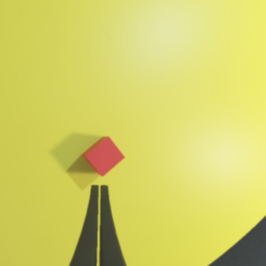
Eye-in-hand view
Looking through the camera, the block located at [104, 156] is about 27 centimetres away.
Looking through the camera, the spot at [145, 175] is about 32 centimetres away.
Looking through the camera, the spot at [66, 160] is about 28 centimetres away.
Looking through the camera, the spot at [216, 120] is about 37 centimetres away.
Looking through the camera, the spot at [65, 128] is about 28 centimetres away.
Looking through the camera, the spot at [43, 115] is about 27 centimetres away.
